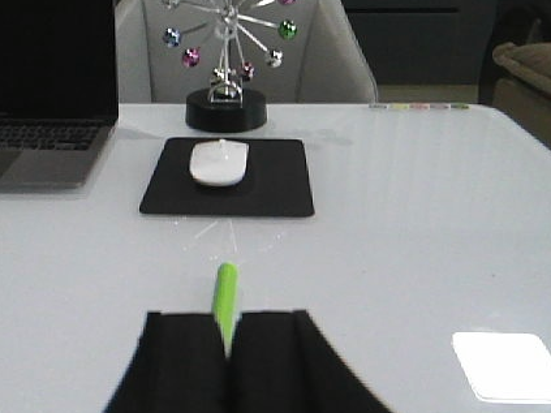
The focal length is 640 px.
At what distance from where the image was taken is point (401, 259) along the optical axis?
0.528m

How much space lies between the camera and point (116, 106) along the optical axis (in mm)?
802

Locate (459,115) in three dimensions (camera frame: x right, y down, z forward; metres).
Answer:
(0.242, -0.122, 0.878)

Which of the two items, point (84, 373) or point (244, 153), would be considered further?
point (244, 153)

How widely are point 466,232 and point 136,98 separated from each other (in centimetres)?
62.6

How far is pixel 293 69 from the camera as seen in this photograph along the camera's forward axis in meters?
1.040

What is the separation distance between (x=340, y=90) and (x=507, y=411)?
2.158ft

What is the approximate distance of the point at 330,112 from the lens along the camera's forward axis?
2.879ft

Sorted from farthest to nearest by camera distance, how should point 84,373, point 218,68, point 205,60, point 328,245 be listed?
point 205,60 > point 218,68 > point 328,245 > point 84,373

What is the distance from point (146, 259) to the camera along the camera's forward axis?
51.1cm

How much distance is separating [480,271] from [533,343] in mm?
87

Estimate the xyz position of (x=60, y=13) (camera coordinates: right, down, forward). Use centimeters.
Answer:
(-26.3, -23.6, 76.3)

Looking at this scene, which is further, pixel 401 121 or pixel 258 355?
pixel 401 121

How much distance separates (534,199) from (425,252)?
16.6 centimetres

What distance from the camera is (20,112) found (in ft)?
2.609

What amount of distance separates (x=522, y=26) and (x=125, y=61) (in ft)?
4.672

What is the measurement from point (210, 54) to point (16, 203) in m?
0.552

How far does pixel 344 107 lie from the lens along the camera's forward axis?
897 millimetres

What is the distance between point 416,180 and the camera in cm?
67.6

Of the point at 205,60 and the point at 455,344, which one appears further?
the point at 205,60

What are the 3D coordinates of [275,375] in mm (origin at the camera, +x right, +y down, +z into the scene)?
(0, 26, 101)

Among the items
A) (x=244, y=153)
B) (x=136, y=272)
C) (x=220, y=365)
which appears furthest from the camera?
(x=244, y=153)

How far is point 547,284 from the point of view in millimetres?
505
